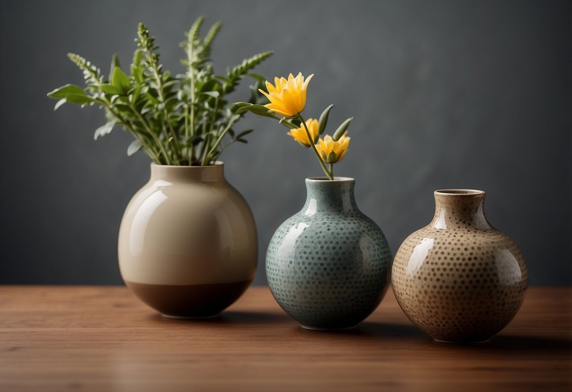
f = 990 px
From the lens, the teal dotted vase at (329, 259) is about four feet away.
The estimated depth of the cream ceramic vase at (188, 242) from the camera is four feet.
